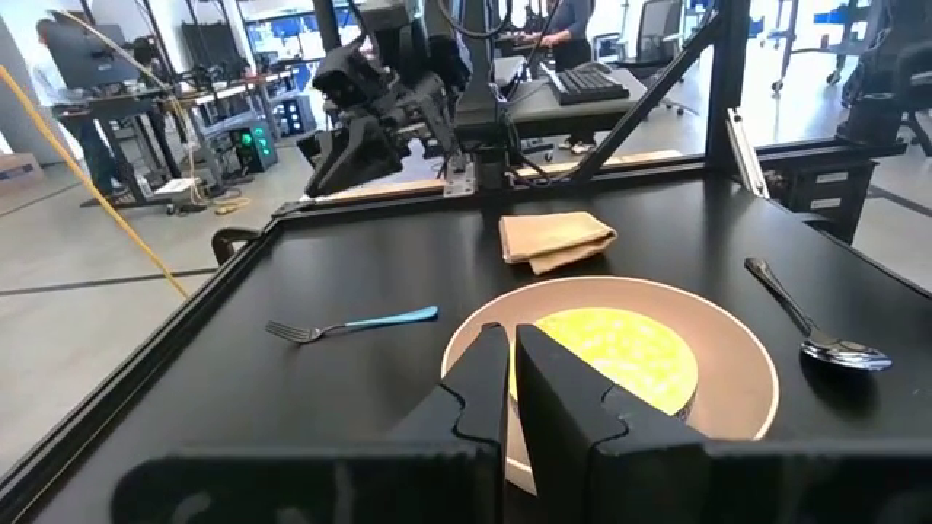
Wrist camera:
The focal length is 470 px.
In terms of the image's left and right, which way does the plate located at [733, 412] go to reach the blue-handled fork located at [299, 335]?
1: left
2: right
1: left
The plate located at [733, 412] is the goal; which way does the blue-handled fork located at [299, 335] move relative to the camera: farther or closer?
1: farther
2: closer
2: closer
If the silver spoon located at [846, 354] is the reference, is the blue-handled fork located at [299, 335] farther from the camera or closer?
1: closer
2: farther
2: farther
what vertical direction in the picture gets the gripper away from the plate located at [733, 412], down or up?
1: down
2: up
2: up
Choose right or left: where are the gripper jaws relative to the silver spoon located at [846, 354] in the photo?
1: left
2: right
1: left
